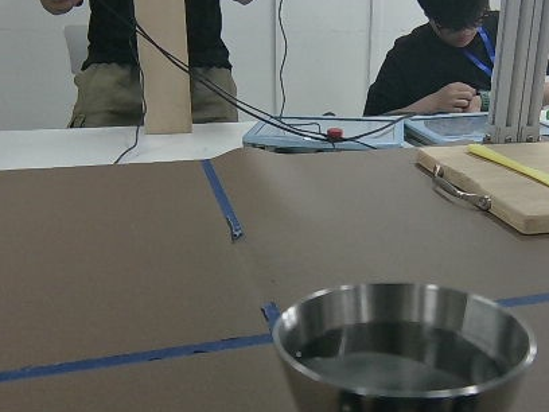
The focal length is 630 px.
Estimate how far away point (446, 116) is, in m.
1.358
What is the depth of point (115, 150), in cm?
115.8
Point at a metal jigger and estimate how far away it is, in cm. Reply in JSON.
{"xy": [403, 372], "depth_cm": 19.2}
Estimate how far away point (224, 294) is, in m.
0.414
